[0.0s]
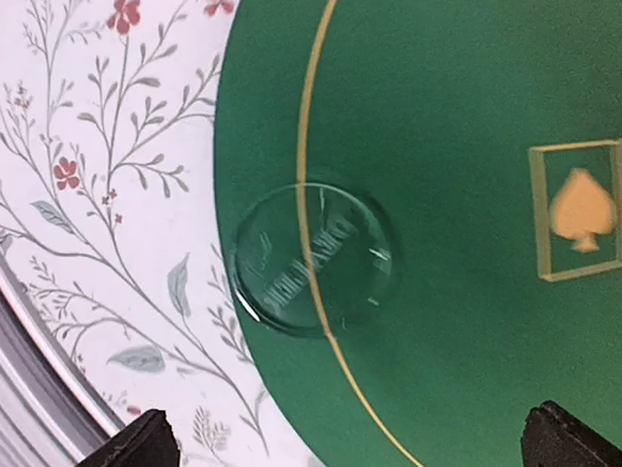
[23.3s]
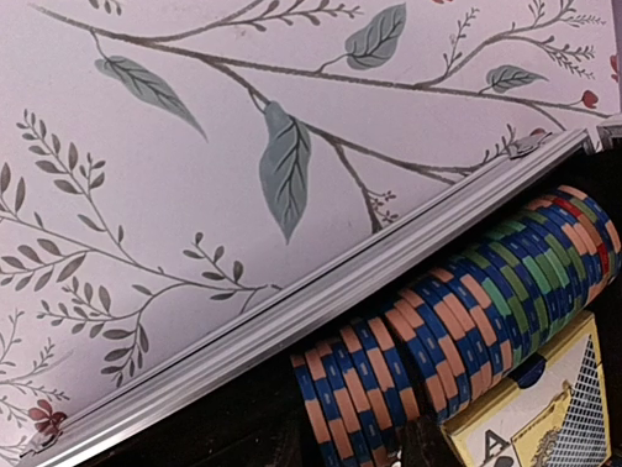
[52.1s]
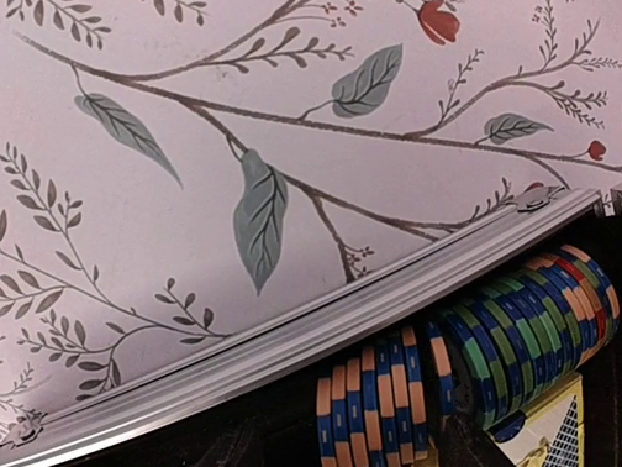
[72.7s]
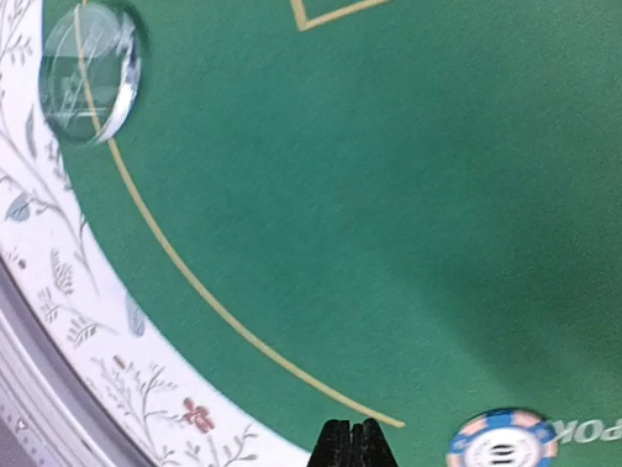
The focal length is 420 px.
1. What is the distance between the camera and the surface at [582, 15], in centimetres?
9.1
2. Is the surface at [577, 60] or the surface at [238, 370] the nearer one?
surface at [577, 60]
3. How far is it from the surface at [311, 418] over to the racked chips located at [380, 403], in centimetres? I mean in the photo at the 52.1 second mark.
3.3
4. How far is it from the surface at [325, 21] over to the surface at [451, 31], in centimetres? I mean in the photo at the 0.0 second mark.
5.0
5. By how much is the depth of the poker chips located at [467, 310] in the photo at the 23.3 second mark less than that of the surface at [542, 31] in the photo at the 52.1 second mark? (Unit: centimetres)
3.6
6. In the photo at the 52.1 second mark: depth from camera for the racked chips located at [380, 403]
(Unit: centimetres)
9.0
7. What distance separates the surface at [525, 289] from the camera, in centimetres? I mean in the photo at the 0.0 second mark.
15.9
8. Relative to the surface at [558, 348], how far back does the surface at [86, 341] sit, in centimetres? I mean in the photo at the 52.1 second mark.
2.0
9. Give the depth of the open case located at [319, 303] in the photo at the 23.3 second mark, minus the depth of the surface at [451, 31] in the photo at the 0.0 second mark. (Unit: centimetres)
-4.6
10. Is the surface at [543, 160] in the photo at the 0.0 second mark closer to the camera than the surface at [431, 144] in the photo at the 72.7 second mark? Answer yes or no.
no
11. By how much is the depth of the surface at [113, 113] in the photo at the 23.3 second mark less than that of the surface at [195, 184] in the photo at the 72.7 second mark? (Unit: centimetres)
3.7
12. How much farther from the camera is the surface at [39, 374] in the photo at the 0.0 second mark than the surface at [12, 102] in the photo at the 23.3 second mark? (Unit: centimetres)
9.2
